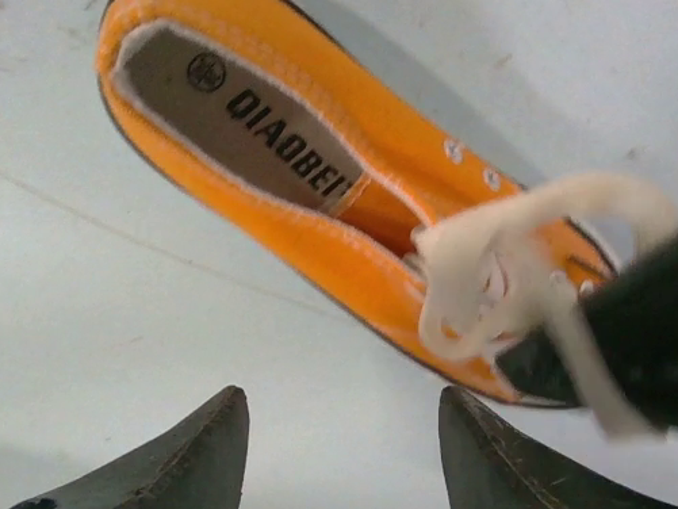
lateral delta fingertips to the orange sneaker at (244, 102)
Left by 0.030m.

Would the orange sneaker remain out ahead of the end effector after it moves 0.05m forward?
Yes.

